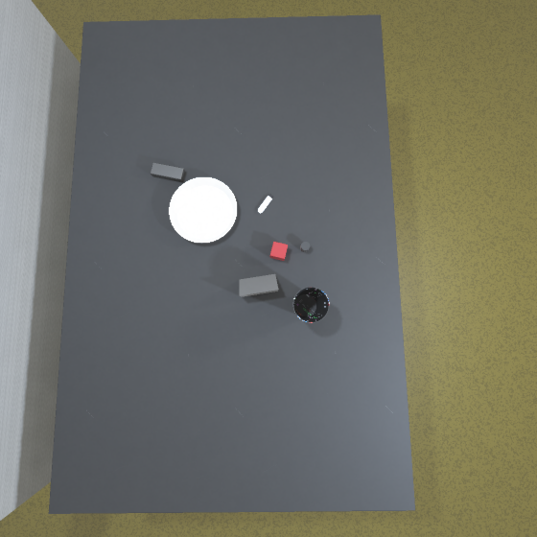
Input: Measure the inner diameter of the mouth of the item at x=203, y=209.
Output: 5.6 inches
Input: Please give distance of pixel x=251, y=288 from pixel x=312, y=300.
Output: 5.2 inches
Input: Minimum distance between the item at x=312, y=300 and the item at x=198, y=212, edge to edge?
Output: 7.8 inches
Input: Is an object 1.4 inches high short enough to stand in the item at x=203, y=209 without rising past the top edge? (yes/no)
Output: No
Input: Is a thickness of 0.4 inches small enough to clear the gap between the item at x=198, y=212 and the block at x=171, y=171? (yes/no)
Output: Yes
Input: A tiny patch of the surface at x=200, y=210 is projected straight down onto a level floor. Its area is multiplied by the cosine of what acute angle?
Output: 0°
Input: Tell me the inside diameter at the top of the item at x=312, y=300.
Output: 2.5 inches
